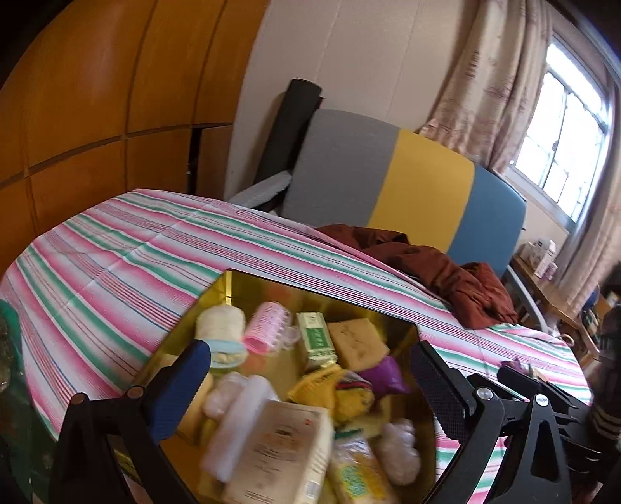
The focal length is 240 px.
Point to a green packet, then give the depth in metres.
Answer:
[316,341], 0.270 metres

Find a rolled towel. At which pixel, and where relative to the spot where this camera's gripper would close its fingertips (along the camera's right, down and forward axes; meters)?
(221,330), offset (-0.093, 0.029, 0.109)

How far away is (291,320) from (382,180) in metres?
0.81

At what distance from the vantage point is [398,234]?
0.65 metres

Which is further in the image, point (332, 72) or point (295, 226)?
point (332, 72)

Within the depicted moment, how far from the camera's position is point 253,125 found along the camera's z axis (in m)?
1.16

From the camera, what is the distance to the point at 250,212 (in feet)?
1.89

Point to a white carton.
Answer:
(283, 446)

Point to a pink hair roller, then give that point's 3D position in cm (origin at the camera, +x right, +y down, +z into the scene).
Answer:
(268,328), at (-4.7, 6.6, 27.1)

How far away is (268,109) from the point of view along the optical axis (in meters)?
1.09

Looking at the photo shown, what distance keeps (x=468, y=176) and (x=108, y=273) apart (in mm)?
1231

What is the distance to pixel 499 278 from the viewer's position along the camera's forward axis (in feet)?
2.98

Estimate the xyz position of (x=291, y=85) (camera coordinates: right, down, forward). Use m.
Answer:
(-0.085, -0.910, 0.902)

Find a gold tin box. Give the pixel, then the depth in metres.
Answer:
[241,287], 0.323 metres

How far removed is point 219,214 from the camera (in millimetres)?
537

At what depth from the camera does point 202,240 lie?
17.24 inches

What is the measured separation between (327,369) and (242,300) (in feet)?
0.53

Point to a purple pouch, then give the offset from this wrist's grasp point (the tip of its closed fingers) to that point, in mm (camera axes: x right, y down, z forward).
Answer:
(384,374), offset (85, 81, 110)

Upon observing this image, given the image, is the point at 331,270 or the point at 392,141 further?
the point at 392,141

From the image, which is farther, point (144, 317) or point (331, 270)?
point (331, 270)

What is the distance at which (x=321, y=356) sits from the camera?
25.4 cm

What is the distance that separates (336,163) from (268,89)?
652mm

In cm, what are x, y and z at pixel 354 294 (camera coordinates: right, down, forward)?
(7.9, 4.0, 41.1)
